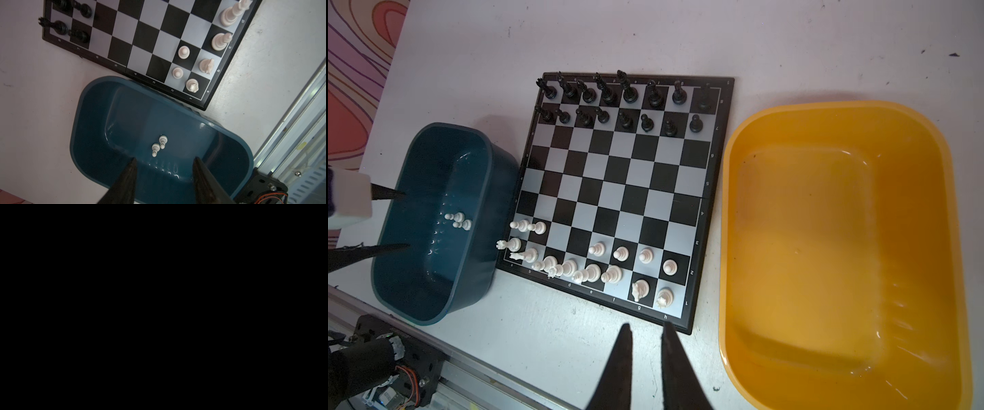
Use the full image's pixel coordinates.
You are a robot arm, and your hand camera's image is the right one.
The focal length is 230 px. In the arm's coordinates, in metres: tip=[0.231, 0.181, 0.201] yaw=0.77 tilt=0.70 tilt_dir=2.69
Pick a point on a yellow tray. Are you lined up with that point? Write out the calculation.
Yellow tray: at (825, 249)
Spot straight below the gripper: (683, 280)
Offset right in the picture ≈ 0.147 m
Offset up in the picture ≈ 0.033 m
Picture right, in the arm's axes = (cos(yaw), sin(yaw)) = (cos(0.77), sin(0.77)) = (0.718, 0.696)
Picture up, in the arm's axes = (-sin(yaw), cos(yaw)) = (-0.696, 0.718)
Move = offset right * picture right + offset up * picture up = 0.147 * (0.718, 0.696) + 0.033 * (-0.696, 0.718) = (0.083, 0.126) m
Target = tip + move = (0.231, 0.181) + (0.083, 0.126) = (0.314, 0.307) m
Distance to move = sqrt(0.083^2 + 0.126^2) = 0.151 m
Lined up (within 0.02 m)? 0.151 >= 0.02, so no
